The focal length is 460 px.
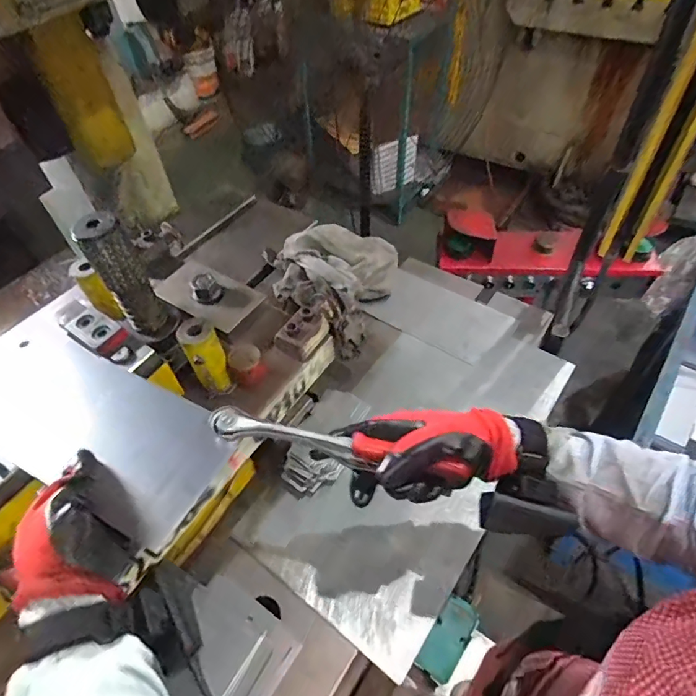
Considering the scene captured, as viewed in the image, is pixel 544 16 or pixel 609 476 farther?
pixel 544 16

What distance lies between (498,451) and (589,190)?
2.617 meters

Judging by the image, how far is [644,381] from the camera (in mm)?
1885

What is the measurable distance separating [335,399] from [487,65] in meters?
2.177

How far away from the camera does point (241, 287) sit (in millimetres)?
649

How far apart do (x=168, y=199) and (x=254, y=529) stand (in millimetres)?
785

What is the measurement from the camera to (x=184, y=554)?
533 millimetres

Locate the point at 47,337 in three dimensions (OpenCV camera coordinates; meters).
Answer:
(-0.344, -0.012, 0.531)

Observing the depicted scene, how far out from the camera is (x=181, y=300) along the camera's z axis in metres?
0.642

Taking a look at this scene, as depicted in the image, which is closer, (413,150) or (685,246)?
(685,246)

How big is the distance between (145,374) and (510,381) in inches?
20.57

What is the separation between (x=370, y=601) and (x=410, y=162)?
2286 millimetres

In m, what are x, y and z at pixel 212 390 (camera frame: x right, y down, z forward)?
(-0.168, 0.052, 0.573)

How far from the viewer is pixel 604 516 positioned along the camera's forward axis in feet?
1.254

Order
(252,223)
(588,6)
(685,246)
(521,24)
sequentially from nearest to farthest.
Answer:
(252,223)
(685,246)
(588,6)
(521,24)

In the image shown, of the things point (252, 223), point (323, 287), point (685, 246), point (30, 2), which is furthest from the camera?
point (685, 246)

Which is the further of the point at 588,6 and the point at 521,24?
the point at 521,24

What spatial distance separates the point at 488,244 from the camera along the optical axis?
1.213 meters

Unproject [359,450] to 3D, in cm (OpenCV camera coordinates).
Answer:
(0.9, 8.4, 37.8)

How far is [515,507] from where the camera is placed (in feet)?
1.221

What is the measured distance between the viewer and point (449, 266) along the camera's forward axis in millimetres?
1291

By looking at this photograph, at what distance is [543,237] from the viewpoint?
4.165 feet

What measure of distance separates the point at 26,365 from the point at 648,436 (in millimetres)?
1217
